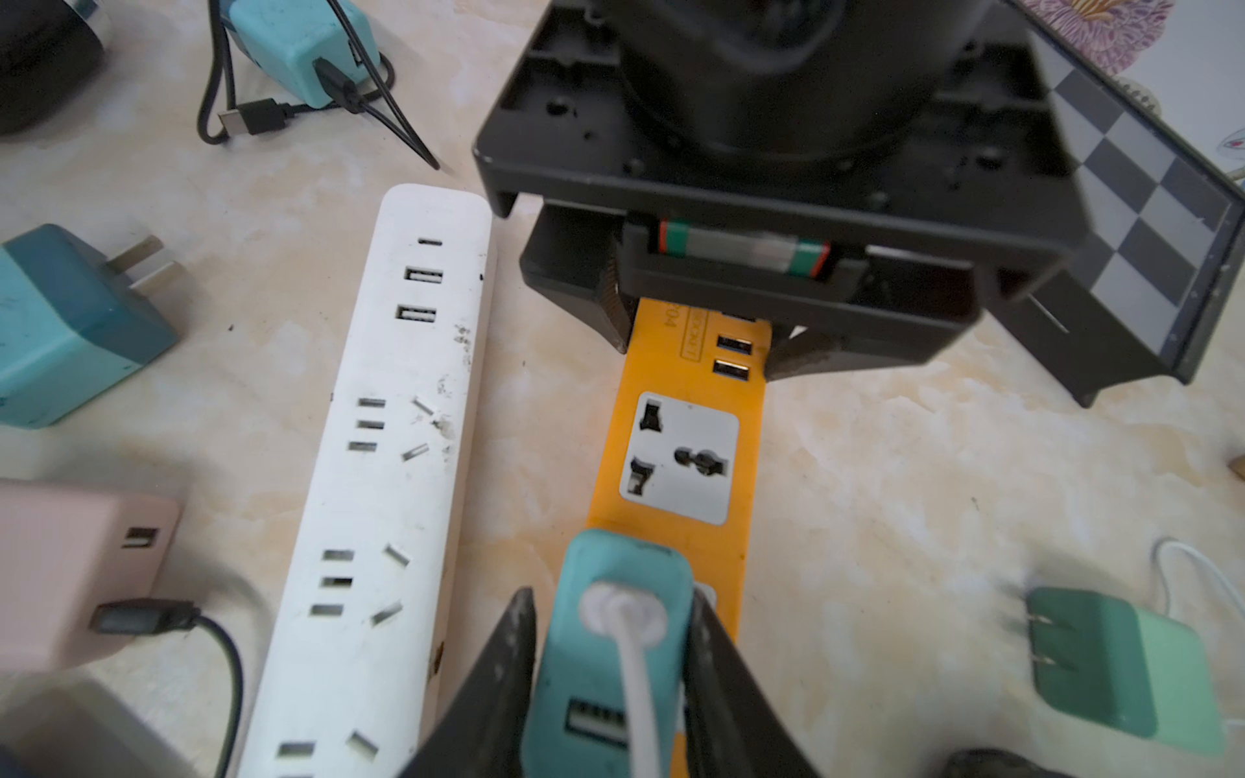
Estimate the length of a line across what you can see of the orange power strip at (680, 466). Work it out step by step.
Actual span ≈ 5.1 cm
Edges: (603, 458), (755, 475)
Span in pixels = √((755 - 603)² + (475 - 458)²) = 153 px
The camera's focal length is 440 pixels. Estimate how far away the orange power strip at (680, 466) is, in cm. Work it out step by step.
Distance = focal length × actual span / span in pixels = 440 × 5.1 / 153 = 14.7 cm
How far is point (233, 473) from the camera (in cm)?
14.4
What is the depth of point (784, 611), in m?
0.16
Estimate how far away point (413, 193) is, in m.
0.16
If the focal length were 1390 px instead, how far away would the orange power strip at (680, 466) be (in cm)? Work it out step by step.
Distance = focal length × actual span / span in pixels = 1390 × 5.1 / 153 = 46.3 cm
